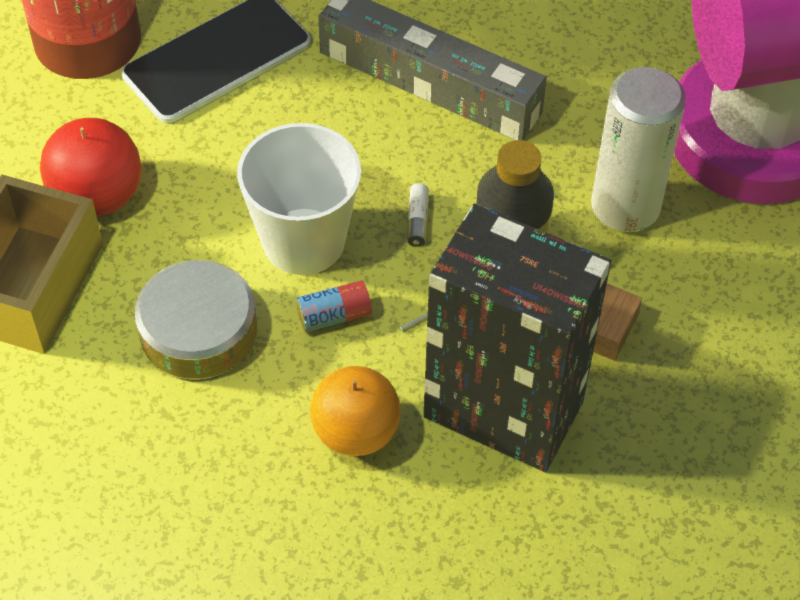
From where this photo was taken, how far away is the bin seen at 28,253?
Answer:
123.6 cm
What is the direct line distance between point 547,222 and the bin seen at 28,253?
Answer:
38.8 cm
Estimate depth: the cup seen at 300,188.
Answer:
124.4 cm
